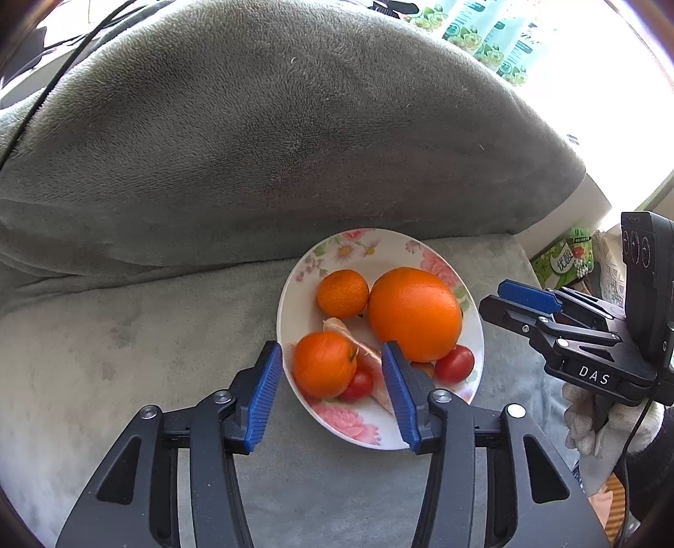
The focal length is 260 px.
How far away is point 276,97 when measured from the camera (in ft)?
0.277

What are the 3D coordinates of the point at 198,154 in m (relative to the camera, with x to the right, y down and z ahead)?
(-0.059, -0.055, 0.093)

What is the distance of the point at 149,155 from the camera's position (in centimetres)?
8.2

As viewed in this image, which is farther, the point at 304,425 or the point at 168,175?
the point at 304,425

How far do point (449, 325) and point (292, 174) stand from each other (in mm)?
139

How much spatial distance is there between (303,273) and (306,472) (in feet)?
0.484

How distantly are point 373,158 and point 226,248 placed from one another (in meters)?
0.122

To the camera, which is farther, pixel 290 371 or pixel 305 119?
pixel 290 371

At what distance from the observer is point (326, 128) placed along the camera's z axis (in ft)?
0.354

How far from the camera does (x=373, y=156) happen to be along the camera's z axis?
0.467ft

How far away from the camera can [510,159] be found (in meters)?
0.172

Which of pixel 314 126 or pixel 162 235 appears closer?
pixel 314 126

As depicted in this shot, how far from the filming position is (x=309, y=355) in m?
0.138

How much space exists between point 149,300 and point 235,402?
0.155 meters

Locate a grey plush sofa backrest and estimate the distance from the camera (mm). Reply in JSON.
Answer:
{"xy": [274, 126], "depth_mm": 96}

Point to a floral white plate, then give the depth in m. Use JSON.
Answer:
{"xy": [310, 261], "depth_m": 0.193}

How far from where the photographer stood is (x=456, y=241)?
0.298m

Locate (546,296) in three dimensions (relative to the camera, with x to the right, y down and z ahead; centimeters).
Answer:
(17.2, 1.3, 15.5)

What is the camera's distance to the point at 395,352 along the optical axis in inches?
4.15
